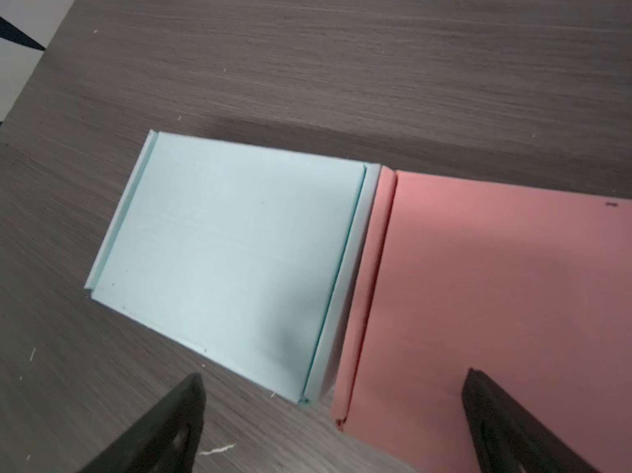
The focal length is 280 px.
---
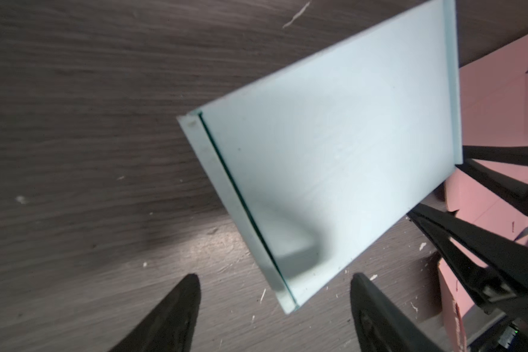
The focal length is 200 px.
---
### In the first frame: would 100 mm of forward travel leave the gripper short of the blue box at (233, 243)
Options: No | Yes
No

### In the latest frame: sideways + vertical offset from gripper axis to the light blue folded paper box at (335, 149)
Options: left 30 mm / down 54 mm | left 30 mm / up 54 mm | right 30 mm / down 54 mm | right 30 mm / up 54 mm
right 30 mm / up 54 mm

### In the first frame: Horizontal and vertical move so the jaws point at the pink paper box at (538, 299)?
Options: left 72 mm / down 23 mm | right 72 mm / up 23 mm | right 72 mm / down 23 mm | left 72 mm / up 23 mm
right 72 mm / up 23 mm

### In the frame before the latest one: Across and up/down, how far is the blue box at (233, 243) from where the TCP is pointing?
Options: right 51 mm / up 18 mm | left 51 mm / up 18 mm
left 51 mm / up 18 mm

